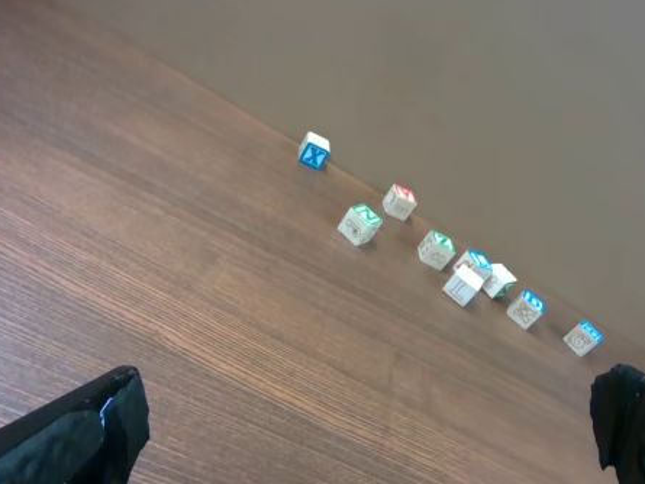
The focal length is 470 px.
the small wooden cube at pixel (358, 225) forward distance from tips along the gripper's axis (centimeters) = 36.5
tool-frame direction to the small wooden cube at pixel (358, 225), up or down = down
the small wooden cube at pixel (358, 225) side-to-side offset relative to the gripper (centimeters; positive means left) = 2.2
